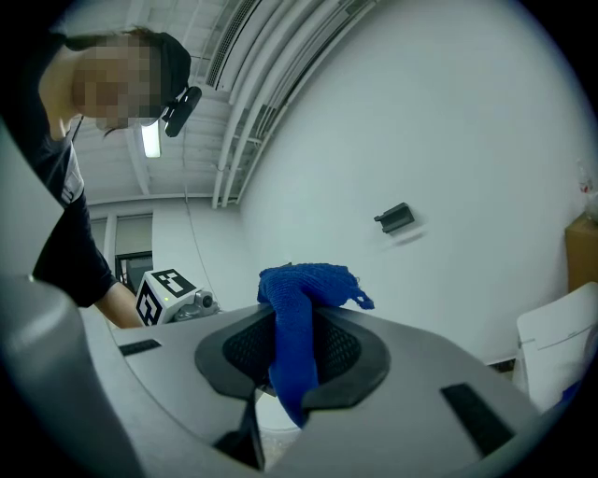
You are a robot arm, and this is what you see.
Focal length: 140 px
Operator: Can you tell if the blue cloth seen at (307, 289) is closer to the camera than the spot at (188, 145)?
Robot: yes
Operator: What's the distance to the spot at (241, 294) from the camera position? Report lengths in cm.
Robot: It's roughly 201.7 cm from the lens.
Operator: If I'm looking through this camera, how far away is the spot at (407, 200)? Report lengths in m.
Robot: Maybe 0.600 m.
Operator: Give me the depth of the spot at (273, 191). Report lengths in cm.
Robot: That's 160.0 cm.
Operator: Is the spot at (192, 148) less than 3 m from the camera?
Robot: yes
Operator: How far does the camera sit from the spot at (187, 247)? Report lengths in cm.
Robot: About 185.1 cm from the camera.
